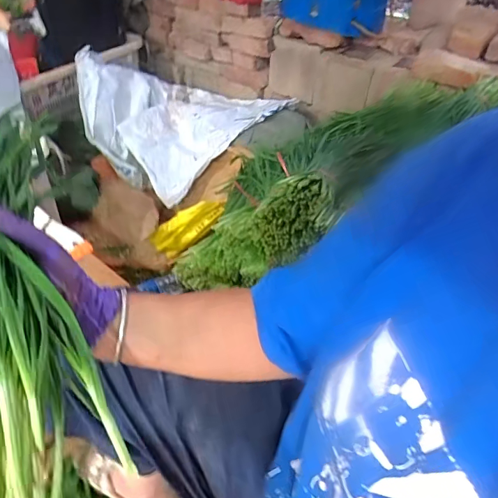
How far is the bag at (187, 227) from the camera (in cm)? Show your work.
Opposite edges: (156, 250), (221, 202)
Real size ≈ 21.8 cm
Size in the image = sqrt((221 - 156)^2 + (250 - 202)^2) = 81 px
Focal length ≈ 410 px
Depth = focal length * real size / size in the image = 410 * 21.8 / 81 = 110.3 cm
